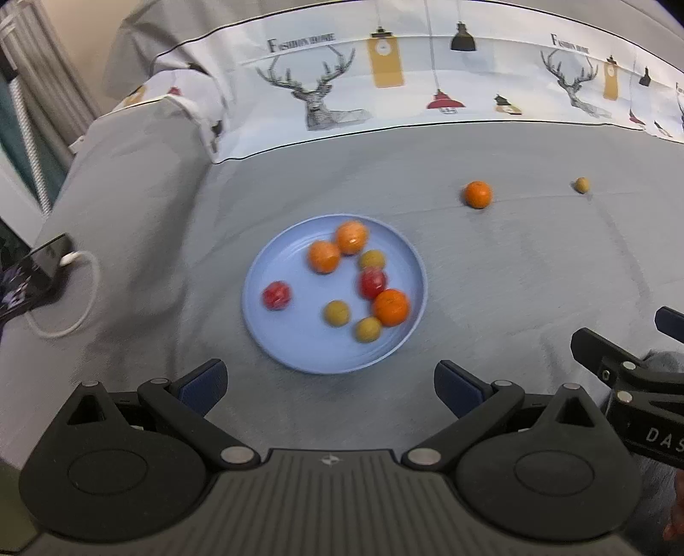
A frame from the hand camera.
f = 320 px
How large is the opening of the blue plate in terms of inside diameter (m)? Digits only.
0.190
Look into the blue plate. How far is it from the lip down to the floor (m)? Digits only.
0.022
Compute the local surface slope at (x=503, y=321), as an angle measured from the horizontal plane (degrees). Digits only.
0
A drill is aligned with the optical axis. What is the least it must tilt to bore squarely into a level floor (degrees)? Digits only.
32
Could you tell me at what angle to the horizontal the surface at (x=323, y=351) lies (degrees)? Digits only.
8
